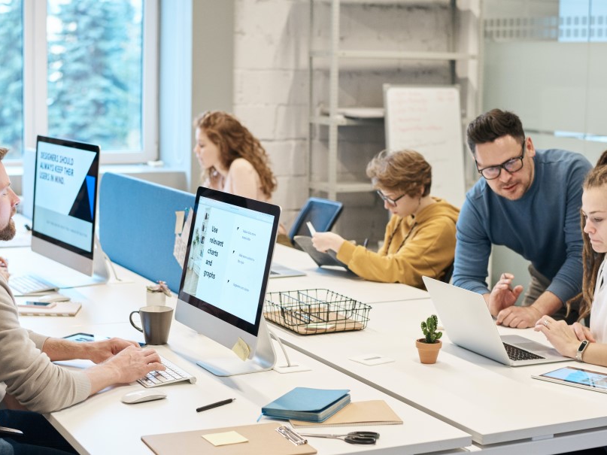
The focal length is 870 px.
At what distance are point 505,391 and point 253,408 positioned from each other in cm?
54

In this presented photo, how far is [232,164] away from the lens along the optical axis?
3985mm

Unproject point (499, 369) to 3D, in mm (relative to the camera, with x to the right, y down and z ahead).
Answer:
(453, 328, 2016)

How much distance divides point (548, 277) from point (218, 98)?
2.35 meters

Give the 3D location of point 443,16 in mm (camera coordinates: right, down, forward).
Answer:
(833, -1259, 5202)

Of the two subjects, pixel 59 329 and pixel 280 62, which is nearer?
pixel 59 329

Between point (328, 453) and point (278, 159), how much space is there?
345 centimetres

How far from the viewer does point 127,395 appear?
69.4 inches

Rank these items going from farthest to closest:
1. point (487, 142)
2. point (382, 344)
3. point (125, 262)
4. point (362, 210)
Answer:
point (362, 210)
point (125, 262)
point (487, 142)
point (382, 344)

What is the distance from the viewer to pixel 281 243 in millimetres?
3890

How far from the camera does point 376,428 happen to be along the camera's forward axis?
64.2 inches

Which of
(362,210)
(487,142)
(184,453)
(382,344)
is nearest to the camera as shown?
(184,453)

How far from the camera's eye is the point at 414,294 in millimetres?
2839

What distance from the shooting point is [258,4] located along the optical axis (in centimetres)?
470

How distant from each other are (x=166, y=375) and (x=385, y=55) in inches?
125

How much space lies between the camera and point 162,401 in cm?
176

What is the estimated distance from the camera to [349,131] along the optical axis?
4.99 metres

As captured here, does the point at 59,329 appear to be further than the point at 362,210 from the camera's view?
No

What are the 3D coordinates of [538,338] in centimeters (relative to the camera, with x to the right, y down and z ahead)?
(62, 29, 230)

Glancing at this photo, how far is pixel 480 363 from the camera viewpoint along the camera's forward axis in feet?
6.77

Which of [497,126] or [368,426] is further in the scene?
[497,126]

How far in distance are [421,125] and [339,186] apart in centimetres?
58

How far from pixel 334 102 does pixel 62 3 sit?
1567mm
